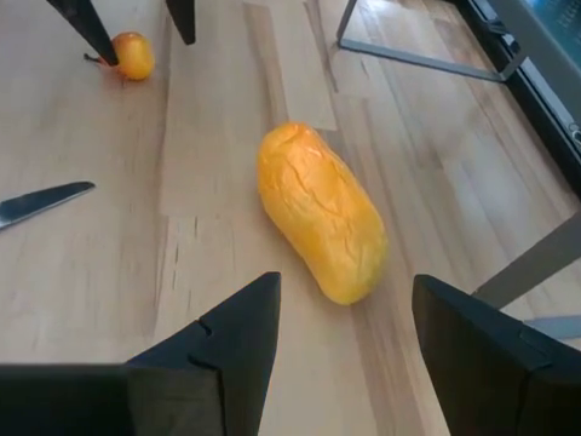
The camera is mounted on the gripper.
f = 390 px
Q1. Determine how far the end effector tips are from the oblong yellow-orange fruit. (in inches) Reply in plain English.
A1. Estimated at 4 inches.

